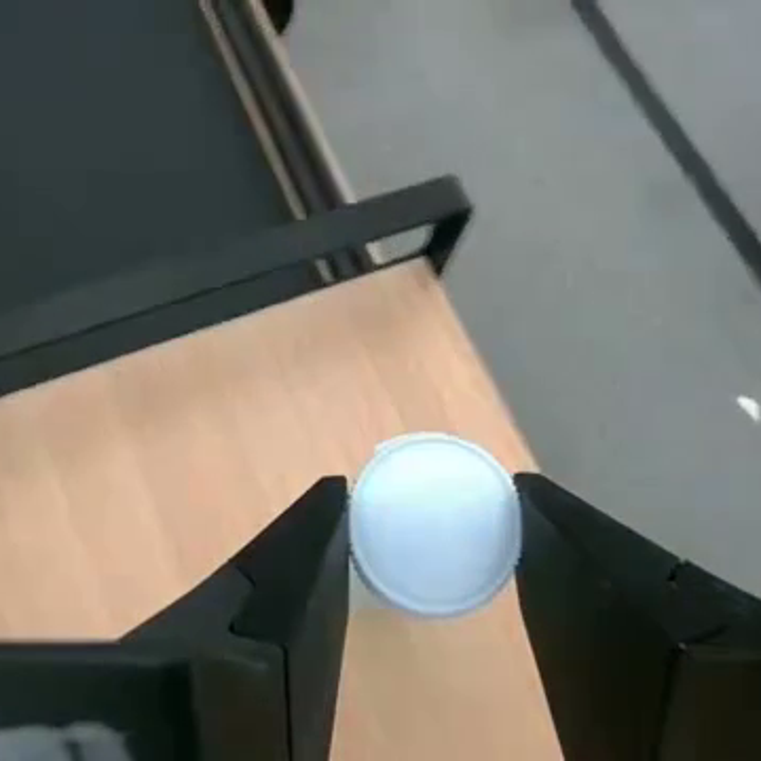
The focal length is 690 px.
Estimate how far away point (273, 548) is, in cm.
7.7
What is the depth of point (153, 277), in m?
0.151
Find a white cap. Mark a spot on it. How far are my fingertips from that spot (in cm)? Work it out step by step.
Where the fingertips would meet: at (427, 500), depth ≈ 10.9 cm
White cap: at (434, 525), depth ≈ 10.1 cm
Forward = object depth - fingertip depth = 10.1 - 10.9 = -0.8 cm
Right of the fingertips ≈ 0.0 cm
Down from the fingertips ≈ 0.2 cm
Straight-line distance = √(forward² + right² + down²) = √((-0.8)² + 0.0² + 0.2²) = 0.8 cm
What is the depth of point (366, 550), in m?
0.101
